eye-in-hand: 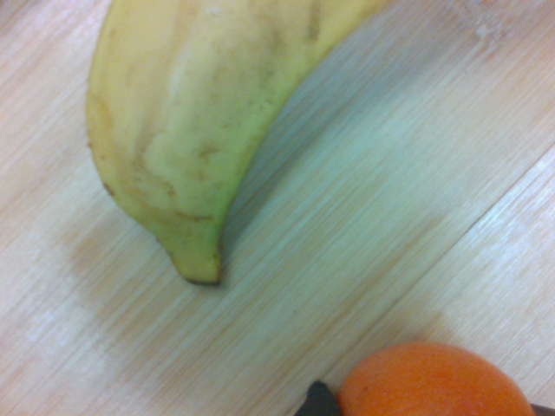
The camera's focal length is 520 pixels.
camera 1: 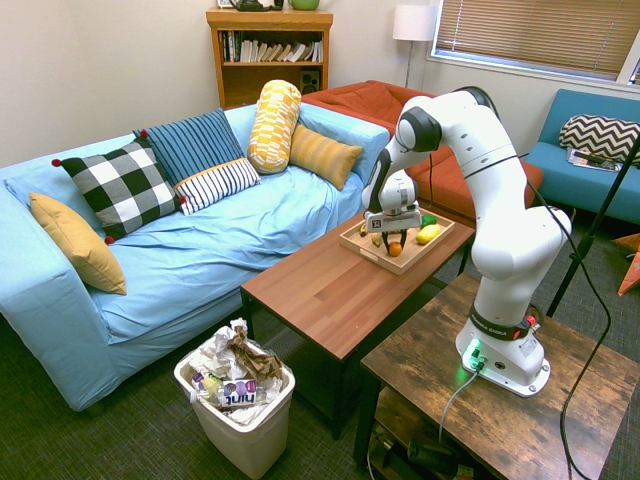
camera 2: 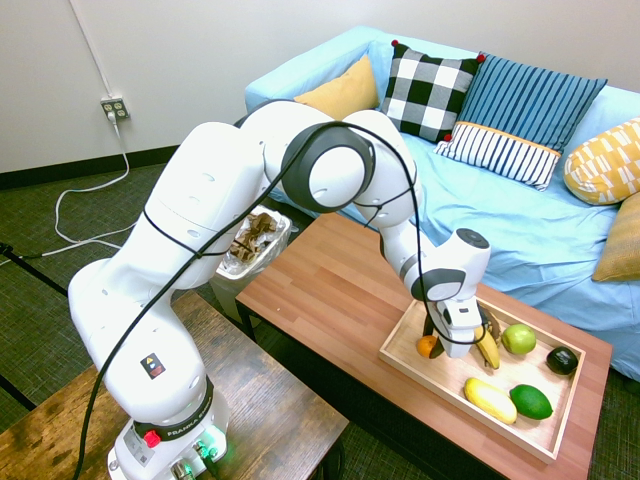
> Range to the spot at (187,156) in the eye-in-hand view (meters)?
0.096
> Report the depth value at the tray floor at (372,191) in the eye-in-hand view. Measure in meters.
0.130
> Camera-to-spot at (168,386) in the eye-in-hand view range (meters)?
0.128
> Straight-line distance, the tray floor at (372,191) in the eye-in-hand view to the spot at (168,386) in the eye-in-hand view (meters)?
0.069
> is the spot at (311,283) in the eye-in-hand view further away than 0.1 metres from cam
Yes
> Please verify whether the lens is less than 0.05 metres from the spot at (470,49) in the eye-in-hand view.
No
